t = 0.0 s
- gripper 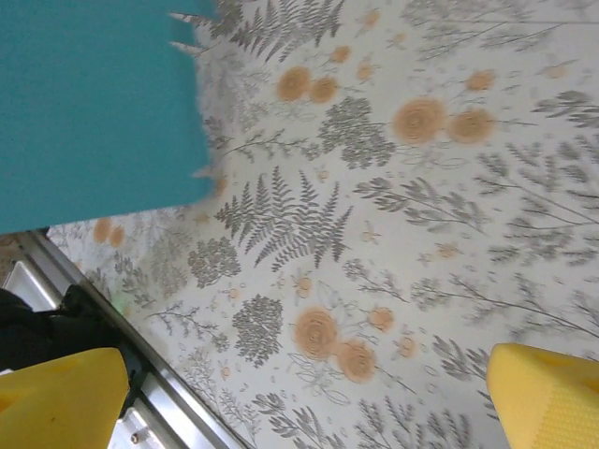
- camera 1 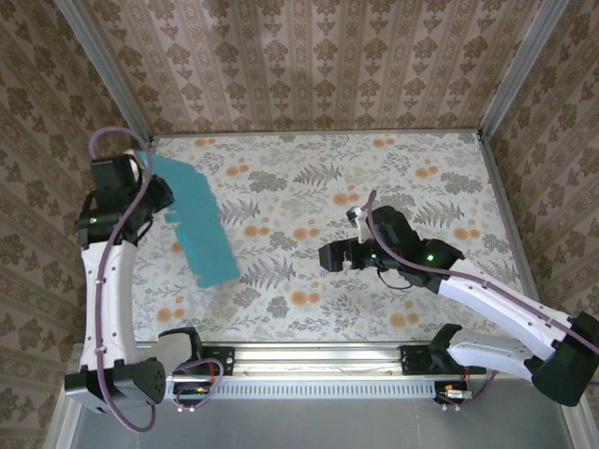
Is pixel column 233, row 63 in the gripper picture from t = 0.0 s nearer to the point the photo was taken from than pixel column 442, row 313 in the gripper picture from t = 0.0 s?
No.
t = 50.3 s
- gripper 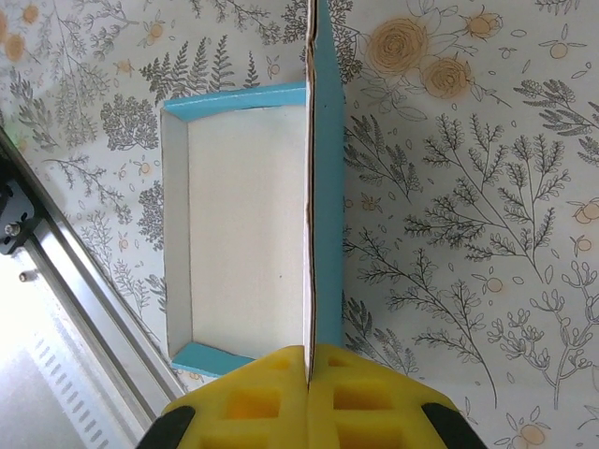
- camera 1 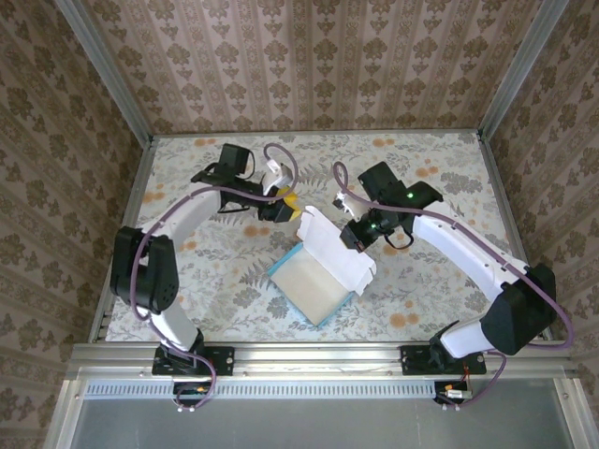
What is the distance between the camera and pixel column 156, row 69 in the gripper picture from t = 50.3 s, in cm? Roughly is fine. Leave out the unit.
32
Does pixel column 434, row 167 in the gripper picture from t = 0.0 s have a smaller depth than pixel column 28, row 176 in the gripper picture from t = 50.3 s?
Yes.
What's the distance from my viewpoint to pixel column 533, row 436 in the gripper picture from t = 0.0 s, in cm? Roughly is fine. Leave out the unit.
8
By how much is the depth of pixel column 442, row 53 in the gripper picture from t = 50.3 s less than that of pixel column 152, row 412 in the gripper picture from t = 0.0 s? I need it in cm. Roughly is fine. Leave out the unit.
13
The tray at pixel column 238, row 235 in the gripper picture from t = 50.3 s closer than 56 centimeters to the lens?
Yes.
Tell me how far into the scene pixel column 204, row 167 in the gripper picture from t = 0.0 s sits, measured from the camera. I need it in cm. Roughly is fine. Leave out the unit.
42
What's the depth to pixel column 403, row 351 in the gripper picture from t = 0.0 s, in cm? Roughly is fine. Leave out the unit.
26
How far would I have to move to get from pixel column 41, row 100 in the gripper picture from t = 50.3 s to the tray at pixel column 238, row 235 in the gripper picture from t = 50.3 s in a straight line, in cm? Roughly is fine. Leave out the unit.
27
